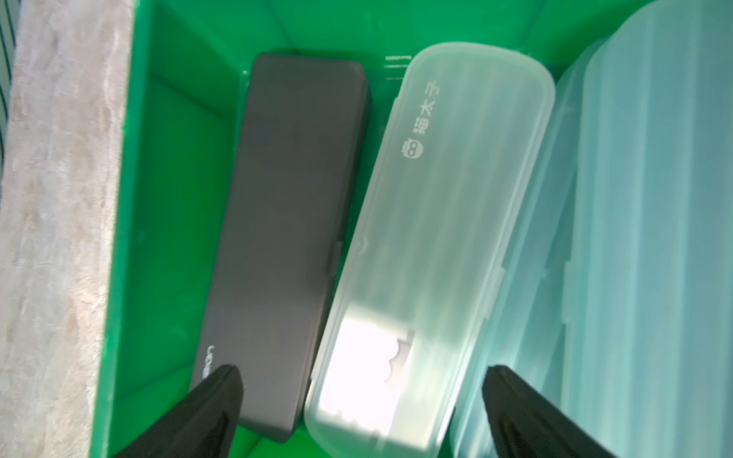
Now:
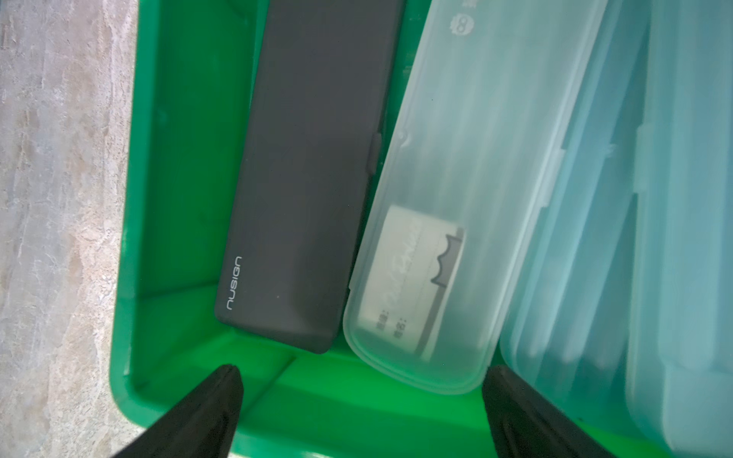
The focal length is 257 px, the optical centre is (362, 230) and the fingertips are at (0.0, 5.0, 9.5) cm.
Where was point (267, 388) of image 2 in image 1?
out of view
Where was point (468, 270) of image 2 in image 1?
[417, 371]
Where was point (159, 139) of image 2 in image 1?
[137, 253]
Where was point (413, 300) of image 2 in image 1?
[367, 398]
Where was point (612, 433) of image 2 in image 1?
out of view
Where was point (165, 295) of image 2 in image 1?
[139, 390]
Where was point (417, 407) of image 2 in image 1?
out of view
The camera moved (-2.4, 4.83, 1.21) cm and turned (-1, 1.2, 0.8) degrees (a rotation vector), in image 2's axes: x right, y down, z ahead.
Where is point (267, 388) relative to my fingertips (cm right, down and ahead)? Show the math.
Same point in image 1: out of view, so can't triangulate
Depth: about 11.9 cm
Right of the camera: about -4.4 cm
Down from the camera: about 6.8 cm
From the fingertips = (right, down, depth) - fingertips = (-4.4, 6.8, 11.9) - (0.0, 5.0, 9.5) = (-4.4, 1.8, 2.4) cm
Between the fingers? no
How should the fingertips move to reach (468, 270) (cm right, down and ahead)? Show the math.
Same point in image 1: (417, 371)
Lens distortion: small
Corrected for the turn = (417, 371) rotated by (1, -1.2, -0.8) degrees = (413, 364)
Disparity in y = 364 - 270 = 94 px
Pixels from centre = 364 - 230 = 134 px
Depth = (focal length * move down - pixels from centre * move ahead) / disparity = (257 * 4.83 - 134 * 1.21) / 94 = (1241.31 - 162.14) / 94 = 1079.17 / 94 = 11.5 cm
Right of the camera = (x - centre x) * depth / focal length = (468 - 362) * 11.5 / 257 = 4.7 cm
Down from the camera = (y - centre y) * depth / focal length = (270 - 230) * 11.5 / 257 = 1.8 cm
From the fingertips = (right, down, depth) - fingertips = (4.7, 1.8, 11.5) - (0.0, 5.0, 9.5) = (4.7, -3.2, 2.0) cm
Between the fingers? no
